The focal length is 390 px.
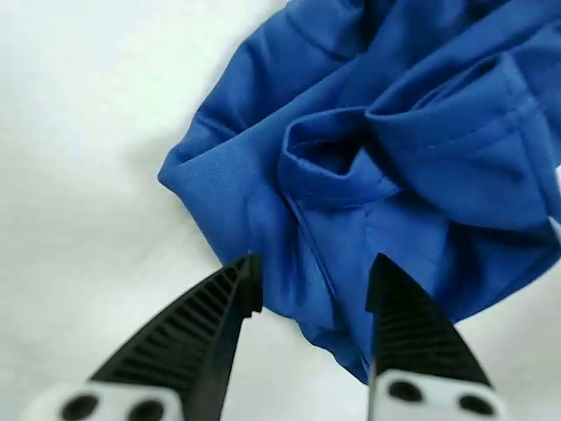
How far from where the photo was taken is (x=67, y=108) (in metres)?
0.166

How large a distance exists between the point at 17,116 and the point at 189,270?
0.330 feet

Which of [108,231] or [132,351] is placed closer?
[132,351]

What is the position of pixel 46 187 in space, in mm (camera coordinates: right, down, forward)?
(-105, -11, 180)

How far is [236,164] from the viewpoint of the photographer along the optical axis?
0.138 m

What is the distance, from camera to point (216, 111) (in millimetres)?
156

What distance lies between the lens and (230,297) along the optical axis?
0.354ft

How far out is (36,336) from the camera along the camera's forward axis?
0.215 meters

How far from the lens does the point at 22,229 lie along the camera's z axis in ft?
0.619

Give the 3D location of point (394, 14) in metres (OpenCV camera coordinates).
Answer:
(0.036, -0.062, 0.125)

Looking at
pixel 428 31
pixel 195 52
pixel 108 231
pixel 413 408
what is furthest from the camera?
pixel 108 231

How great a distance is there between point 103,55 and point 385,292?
0.138 metres

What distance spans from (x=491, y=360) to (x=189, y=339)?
0.200 meters

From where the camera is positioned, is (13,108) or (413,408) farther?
(13,108)

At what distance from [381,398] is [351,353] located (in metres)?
0.113

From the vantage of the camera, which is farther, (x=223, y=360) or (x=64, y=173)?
(x=64, y=173)

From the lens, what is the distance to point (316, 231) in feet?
0.500

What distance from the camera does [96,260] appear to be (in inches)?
7.71

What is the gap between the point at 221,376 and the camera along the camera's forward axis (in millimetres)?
98

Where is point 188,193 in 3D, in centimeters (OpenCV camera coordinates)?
(-3.1, -0.6, 13.5)

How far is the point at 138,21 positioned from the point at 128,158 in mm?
56

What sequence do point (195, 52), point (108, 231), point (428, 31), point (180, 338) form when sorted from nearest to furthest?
point (180, 338) → point (428, 31) → point (195, 52) → point (108, 231)

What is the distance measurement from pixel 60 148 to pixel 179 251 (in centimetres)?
6.9
